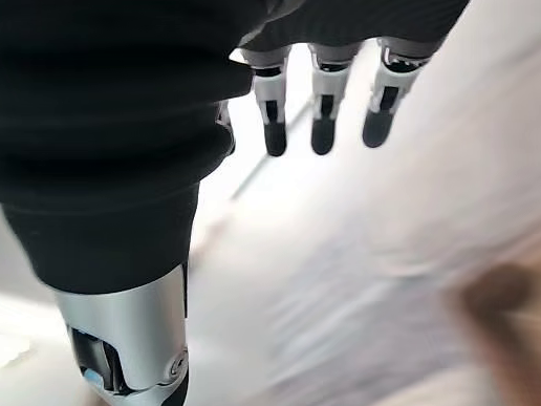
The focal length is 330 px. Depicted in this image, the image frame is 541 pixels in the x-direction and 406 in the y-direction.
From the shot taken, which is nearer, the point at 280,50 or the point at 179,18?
the point at 179,18

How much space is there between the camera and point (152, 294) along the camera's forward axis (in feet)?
0.23

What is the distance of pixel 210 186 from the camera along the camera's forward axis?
217.9cm

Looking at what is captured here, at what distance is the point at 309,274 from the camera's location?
3.759 ft

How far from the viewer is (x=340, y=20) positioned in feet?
0.32

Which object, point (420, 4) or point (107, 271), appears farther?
point (420, 4)

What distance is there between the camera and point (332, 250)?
109.1 cm

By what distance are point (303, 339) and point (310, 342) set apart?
1.56 inches

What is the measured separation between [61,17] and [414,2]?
0.08m

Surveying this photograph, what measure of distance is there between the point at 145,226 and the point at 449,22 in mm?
107

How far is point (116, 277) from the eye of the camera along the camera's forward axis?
0.06 m

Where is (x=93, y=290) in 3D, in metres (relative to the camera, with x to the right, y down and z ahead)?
(-0.035, 0.017, 0.064)

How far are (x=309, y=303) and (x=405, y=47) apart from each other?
1.04 meters

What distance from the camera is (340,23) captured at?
0.10m

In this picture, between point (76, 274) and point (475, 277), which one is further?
point (475, 277)

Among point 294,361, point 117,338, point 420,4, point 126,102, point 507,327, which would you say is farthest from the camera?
point 294,361

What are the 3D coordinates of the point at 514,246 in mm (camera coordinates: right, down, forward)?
(341, 60, 450)

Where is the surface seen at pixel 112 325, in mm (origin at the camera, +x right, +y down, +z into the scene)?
(-34, 27, 69)

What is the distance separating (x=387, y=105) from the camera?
0.16 m

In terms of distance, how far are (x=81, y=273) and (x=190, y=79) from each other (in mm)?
41

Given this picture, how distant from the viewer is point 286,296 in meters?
1.20

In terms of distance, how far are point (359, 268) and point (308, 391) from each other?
0.39 metres

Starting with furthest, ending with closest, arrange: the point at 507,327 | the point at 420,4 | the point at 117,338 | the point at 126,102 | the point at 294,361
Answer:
the point at 294,361 → the point at 507,327 → the point at 420,4 → the point at 117,338 → the point at 126,102
